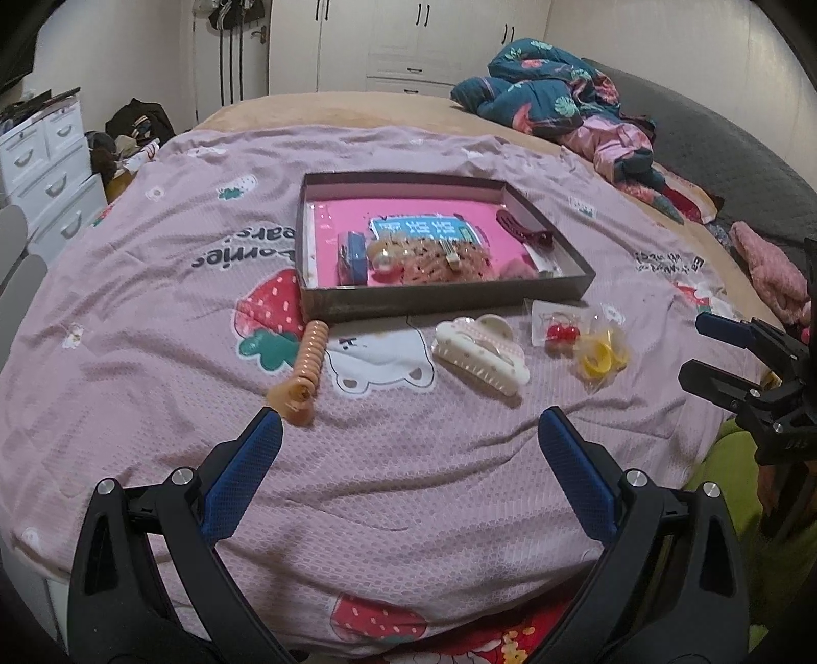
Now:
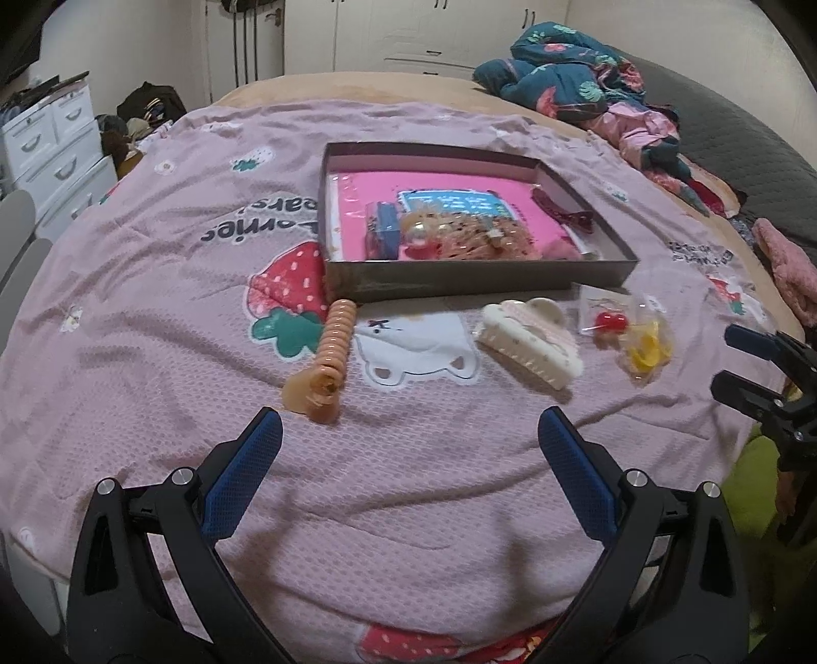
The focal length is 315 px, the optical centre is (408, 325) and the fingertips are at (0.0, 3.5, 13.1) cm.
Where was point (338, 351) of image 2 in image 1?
[312, 365]
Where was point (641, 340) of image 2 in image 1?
[594, 349]
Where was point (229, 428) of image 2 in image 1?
[221, 430]
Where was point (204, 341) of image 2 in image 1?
[199, 357]
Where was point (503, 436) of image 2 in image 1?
[455, 436]
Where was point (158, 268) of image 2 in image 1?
[153, 292]
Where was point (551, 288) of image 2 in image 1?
[507, 304]
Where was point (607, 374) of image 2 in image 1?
[559, 380]
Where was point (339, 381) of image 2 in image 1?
[312, 390]
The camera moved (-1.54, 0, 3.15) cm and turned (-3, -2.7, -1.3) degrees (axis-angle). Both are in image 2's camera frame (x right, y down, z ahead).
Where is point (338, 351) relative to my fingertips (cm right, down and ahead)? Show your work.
In image 1: (312, 365)
Lens distortion: too large to triangulate
Depth ≈ 17.1 cm
Right of the camera = (x - centre x) · depth / focal length = (338 - 408) · 17.1 / 315 = -3.8 cm
Down from the camera = (y - centre y) · depth / focal length = (351 - 325) · 17.1 / 315 = 1.4 cm
From the fingertips = (right, down, depth) - fingertips = (-3.8, 1.4, 17.1) - (0.0, 3.5, 13.1) = (-3.8, -2.1, 4.0) cm
Would closing now pinch that exact spot? no
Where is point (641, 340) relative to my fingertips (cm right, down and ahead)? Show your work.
In image 1: (594, 349)
Lens distortion: too large to triangulate
Depth ≈ 20.5 cm
Right of the camera ≈ 19.0 cm
Down from the camera ≈ 1.2 cm
From the fingertips = (right, down, depth) - fingertips = (19.0, 1.2, 20.5) - (0.0, 3.5, 13.1) = (19.0, -2.3, 7.4) cm
Would closing now pinch that exact spot? no
